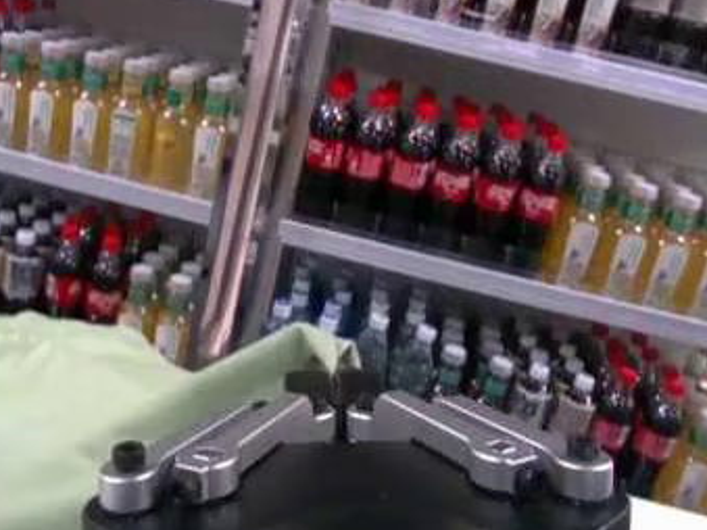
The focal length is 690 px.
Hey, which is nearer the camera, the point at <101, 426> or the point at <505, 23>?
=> point at <101, 426>
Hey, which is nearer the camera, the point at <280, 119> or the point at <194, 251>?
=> point at <280, 119>
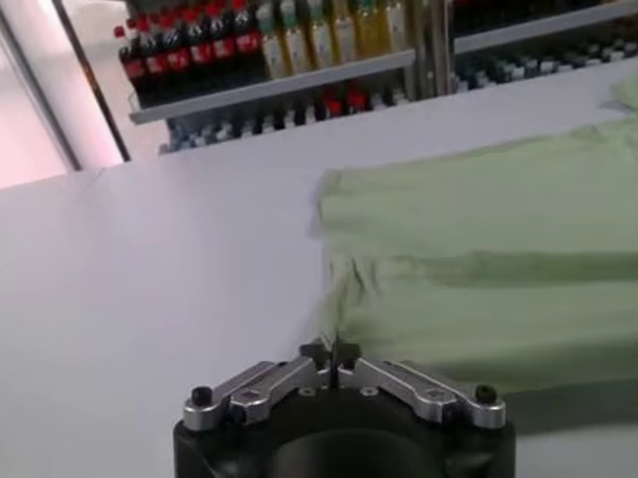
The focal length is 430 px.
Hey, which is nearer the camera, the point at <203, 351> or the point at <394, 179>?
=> point at <203, 351>
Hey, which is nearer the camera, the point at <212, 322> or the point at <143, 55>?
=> point at <212, 322>
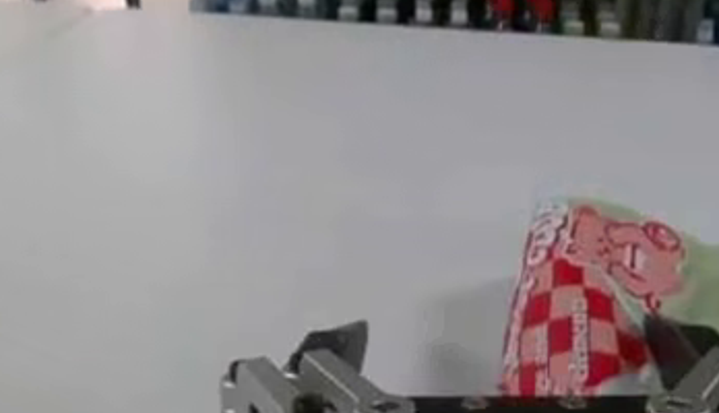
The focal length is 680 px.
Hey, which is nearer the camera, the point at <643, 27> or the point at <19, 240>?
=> point at <19, 240>
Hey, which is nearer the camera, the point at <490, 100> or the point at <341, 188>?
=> point at <341, 188>
